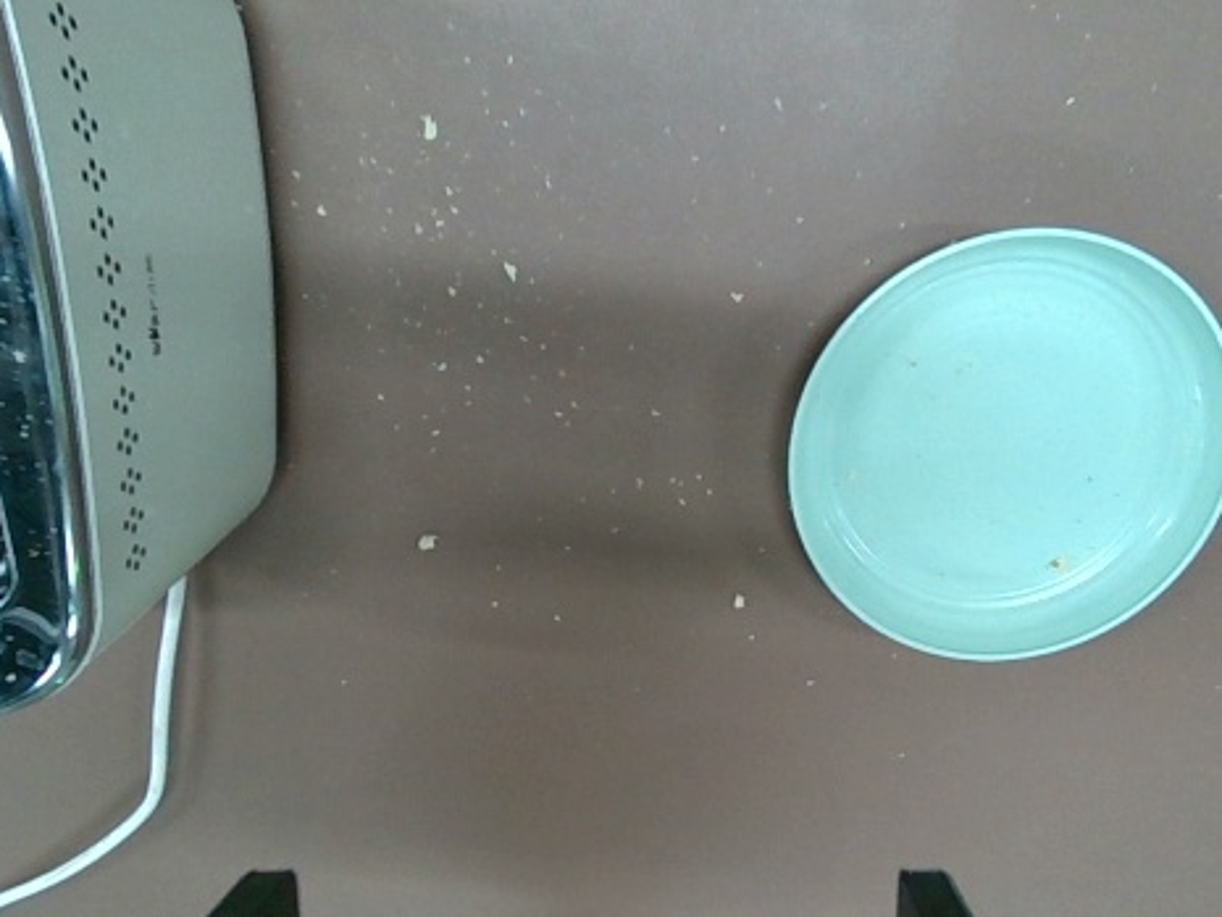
Give me the range from the camera to the crumb-dotted blue plate. Give it in cm.
46.4
I'm curious how wide the crumb-dotted blue plate is. Give it in cm.
20.1
the depth at the toaster (cm)?
27.2
